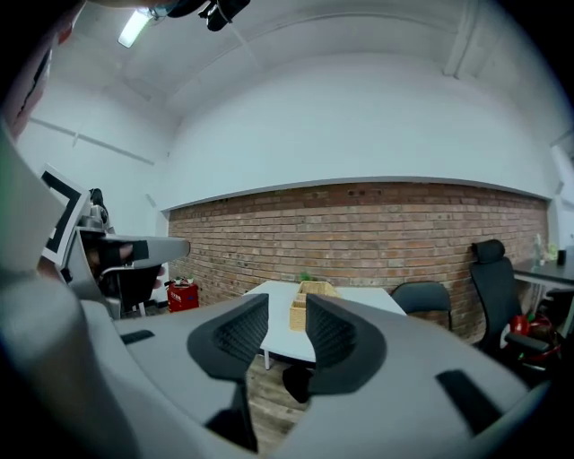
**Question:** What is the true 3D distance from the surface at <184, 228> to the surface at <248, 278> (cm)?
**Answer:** 108.5 cm

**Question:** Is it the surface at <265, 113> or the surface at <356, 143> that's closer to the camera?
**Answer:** the surface at <356, 143>

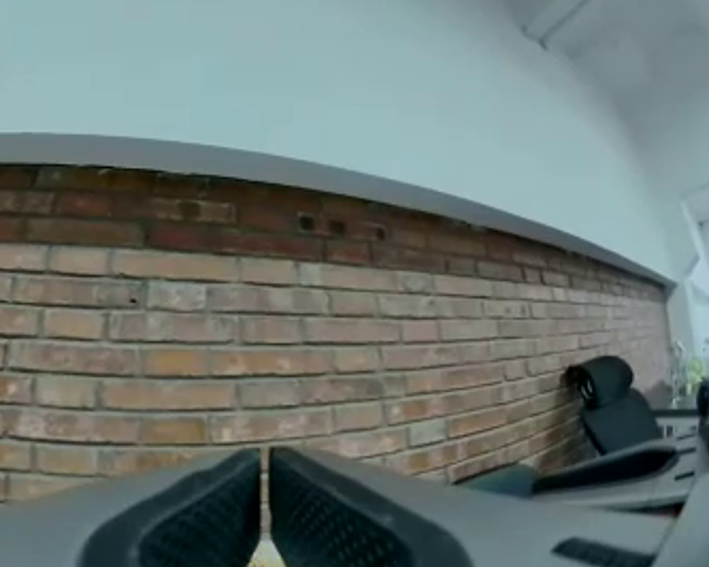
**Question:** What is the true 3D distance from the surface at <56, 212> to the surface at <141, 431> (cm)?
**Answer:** 42.3 cm

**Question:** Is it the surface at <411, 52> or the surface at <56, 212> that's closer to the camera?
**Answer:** the surface at <56, 212>

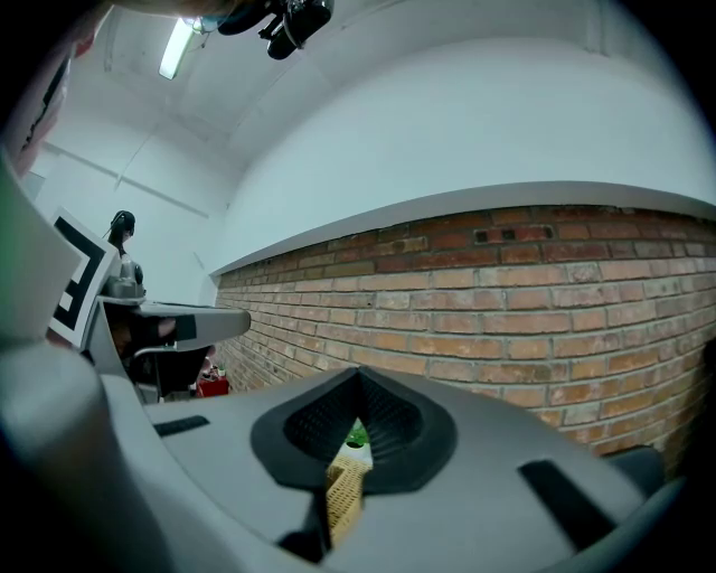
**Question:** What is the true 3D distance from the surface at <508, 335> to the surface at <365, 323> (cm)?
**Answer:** 38.4 cm

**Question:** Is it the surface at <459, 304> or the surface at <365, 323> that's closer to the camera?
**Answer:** the surface at <459, 304>

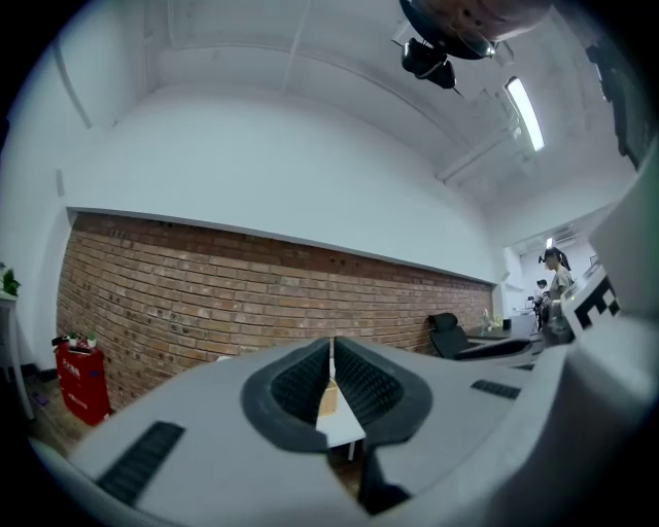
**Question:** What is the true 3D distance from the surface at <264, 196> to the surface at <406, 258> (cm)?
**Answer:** 102.1 cm

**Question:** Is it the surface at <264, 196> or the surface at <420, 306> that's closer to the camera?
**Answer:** the surface at <264, 196>

